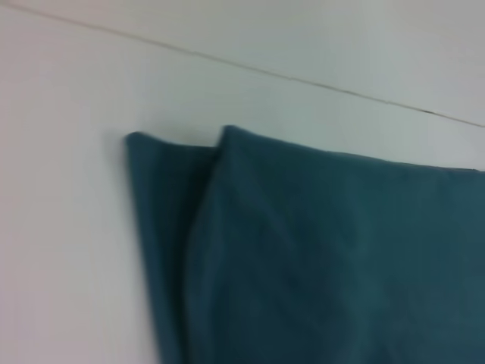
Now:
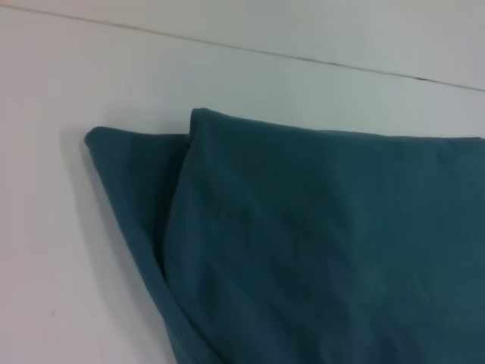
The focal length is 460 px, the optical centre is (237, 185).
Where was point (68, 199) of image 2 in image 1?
[106, 196]
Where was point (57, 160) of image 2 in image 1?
[97, 160]
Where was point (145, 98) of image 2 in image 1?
[175, 110]
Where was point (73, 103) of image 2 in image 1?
[112, 110]
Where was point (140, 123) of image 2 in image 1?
[170, 132]
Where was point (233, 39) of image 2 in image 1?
[255, 61]
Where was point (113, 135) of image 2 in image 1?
[148, 141]
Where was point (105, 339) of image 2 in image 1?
[135, 325]
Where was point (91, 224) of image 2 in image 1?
[125, 221]
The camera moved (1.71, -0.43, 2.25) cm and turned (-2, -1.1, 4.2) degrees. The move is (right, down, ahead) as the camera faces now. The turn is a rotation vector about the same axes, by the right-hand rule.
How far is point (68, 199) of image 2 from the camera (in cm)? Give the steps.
Match in image 1: (106, 196)
Lens distortion: small
With the camera's turn undone = (106, 196) rotated by (2, 1.1, -4.2) degrees = (116, 189)
Shift in x = 116 - 68 = 48 px
Pixels from centre = 116 - 237 = -121 px
Depth = (focal length × move right - pixels from centre × move ahead) / shift = (460 × 1.71 - (-121) × 2.25) / 48 = (786.6 - (-272.25)) / 48 = 1058.85 / 48 = 22.1 cm
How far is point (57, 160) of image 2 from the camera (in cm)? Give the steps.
Match in image 1: (97, 160)
Lens distortion: small
With the camera's turn undone = (97, 160) rotated by (2, 1.1, -4.2) degrees = (104, 154)
Shift in x = 104 - 57 = 47 px
Pixels from centre = 104 - 237 = -133 px
Depth = (focal length × move right - pixels from centre × move ahead) / shift = (460 × 1.71 - (-133) × 2.25) / 47 = (786.6 - (-299.25)) / 47 = 1085.85 / 47 = 23.1 cm
